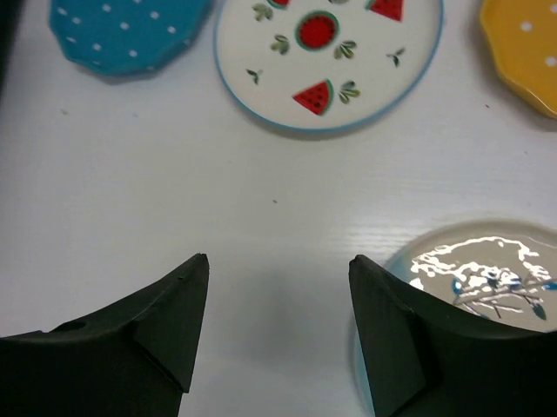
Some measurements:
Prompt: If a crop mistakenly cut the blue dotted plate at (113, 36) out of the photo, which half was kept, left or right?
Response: right

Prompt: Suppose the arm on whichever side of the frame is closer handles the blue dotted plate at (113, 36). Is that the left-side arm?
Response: yes

